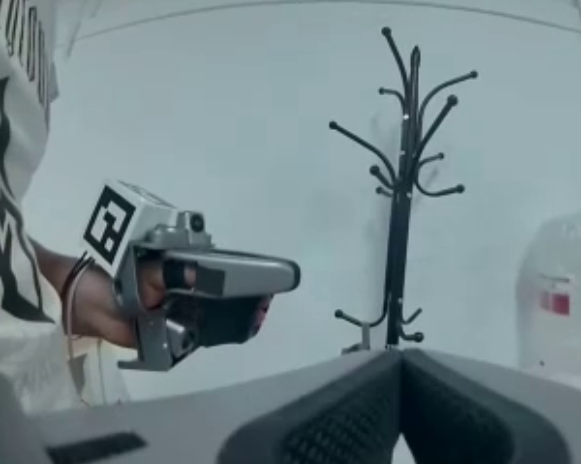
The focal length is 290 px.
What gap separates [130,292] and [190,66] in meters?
1.136

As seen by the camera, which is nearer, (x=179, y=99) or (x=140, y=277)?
(x=140, y=277)

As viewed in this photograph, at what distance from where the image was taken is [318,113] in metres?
0.942

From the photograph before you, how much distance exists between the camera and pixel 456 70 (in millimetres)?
792

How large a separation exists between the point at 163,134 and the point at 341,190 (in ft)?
2.406

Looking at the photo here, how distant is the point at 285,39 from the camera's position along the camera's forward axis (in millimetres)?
988

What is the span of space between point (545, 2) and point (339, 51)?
90.2cm

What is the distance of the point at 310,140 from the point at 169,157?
54.8 cm

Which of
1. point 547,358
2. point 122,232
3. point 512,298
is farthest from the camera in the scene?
point 512,298

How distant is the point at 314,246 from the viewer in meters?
0.936

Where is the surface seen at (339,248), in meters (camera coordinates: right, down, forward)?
(0.151, 0.053, 0.911)

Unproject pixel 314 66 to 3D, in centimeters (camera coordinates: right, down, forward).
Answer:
(5.7, -57.9, 95.1)

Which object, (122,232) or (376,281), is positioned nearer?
(122,232)

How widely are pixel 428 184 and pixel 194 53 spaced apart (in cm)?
105.3

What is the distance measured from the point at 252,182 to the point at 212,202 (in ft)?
0.535

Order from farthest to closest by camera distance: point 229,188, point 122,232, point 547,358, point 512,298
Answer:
point 229,188, point 512,298, point 547,358, point 122,232

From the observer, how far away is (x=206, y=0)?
111.1 cm

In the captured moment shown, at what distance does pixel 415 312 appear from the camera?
794mm

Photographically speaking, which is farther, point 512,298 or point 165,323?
point 512,298

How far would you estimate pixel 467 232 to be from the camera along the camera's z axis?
783mm

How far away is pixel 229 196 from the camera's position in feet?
3.387

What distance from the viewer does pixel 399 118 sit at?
2.808 ft

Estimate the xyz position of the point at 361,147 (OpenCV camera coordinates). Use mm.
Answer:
(217, -271, 895)
